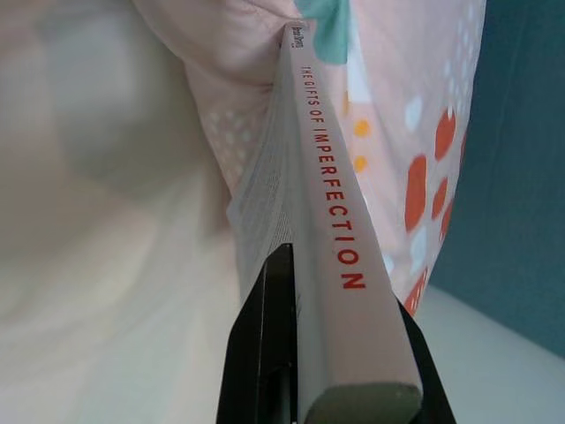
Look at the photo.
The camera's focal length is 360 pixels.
> Depth of the grey-spined book at (331,222) from the viewer? Use a full sentence.
Relative to the camera, the grey-spined book at (331,222) sits at a depth of 8 centimetres.
> Depth of the surface at (537,321) from the viewer? Use a full sentence.
Relative to the camera, the surface at (537,321) sits at a depth of 69 centimetres.
> Depth of the surface at (275,258) from the viewer? Use a full sentence.
Relative to the camera, the surface at (275,258) sits at a depth of 8 centimetres.
> Depth of the surface at (429,132) from the viewer? Use a full sentence.
Relative to the camera, the surface at (429,132) sits at a depth of 29 centimetres.
> Depth of the surface at (429,368) from the viewer? Use a full sentence.
Relative to the camera, the surface at (429,368) sits at a depth of 6 centimetres.
> Depth of the surface at (88,80) from the viewer? Use a full sentence.
Relative to the camera, the surface at (88,80) sits at a depth of 20 centimetres.
> Which sits further from the lens, the surface at (213,136) or the surface at (167,344)? Use a full sentence.
Out of the surface at (167,344) and the surface at (213,136), the one further from the camera is the surface at (167,344).
